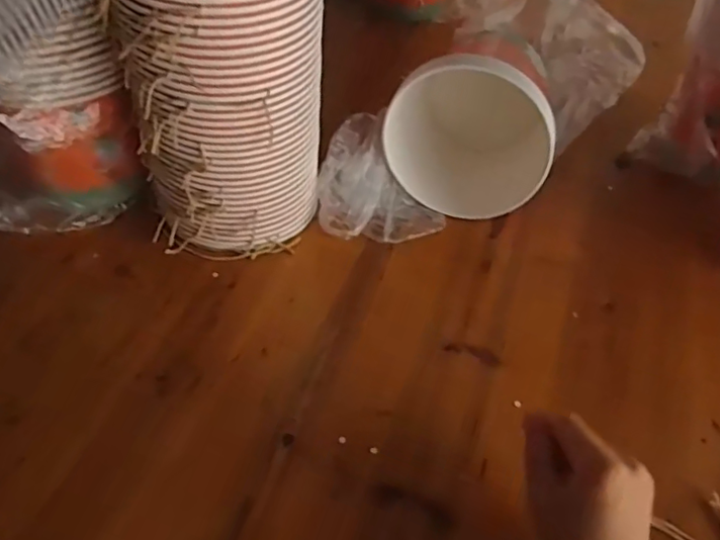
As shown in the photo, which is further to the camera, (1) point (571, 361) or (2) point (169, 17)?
(1) point (571, 361)

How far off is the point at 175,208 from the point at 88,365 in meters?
0.162

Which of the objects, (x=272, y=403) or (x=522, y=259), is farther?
(x=522, y=259)

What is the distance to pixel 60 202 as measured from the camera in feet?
1.853

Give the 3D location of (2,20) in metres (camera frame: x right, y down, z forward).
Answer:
(-0.151, -0.105, 0.253)

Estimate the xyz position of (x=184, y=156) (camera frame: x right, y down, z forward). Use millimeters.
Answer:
(-147, -96, 503)

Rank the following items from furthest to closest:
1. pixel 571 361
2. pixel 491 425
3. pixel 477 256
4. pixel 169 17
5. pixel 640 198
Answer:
pixel 640 198 → pixel 477 256 → pixel 571 361 → pixel 491 425 → pixel 169 17

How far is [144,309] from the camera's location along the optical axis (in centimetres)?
54.5

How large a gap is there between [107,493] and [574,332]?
16.32 inches

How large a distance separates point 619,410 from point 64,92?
1.783 ft

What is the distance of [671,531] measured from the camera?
0.437 m

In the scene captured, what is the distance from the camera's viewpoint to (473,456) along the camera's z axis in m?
0.460

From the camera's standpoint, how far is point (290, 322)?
540mm

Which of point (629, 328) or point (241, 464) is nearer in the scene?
point (241, 464)

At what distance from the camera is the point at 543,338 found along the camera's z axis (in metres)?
0.549

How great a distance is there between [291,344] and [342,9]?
66.5 centimetres

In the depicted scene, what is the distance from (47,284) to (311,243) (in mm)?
249

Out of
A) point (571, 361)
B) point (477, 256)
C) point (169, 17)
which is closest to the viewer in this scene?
point (169, 17)

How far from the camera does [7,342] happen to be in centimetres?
50.5

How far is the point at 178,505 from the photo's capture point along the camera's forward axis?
1.417 ft

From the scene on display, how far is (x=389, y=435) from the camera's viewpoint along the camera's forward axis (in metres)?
0.466

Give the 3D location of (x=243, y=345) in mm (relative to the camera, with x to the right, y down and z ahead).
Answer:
(-102, 66, 523)

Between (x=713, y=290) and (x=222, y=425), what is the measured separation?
48.2 cm
